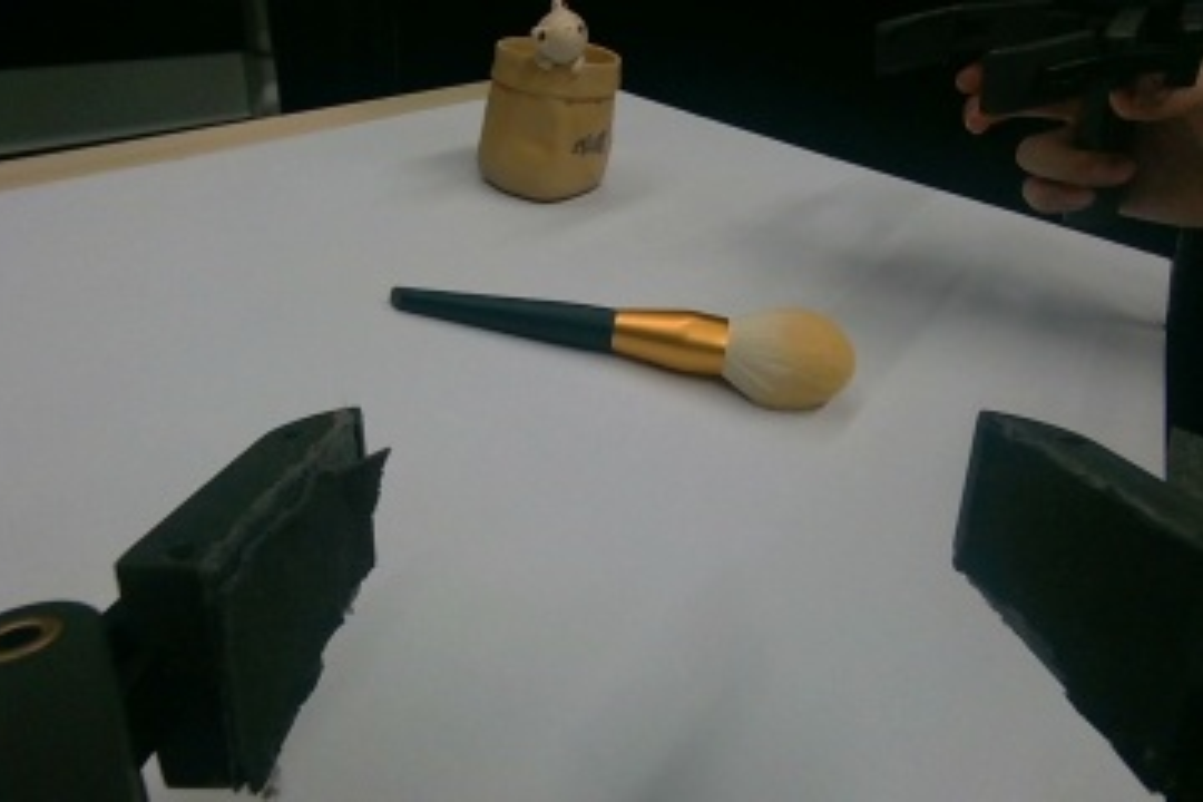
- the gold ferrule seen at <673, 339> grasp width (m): 0.022
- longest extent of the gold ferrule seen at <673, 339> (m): 0.046
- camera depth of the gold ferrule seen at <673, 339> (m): 0.295
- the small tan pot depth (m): 0.409
